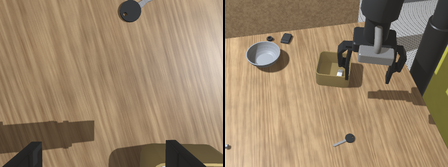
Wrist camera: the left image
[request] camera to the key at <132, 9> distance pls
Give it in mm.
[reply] 202 millimetres
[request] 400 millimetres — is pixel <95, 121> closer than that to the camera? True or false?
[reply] true
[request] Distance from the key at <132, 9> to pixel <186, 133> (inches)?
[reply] 6.0 inches
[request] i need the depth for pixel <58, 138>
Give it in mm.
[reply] 213 millimetres
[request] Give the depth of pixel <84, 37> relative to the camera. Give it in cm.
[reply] 20.5 centimetres
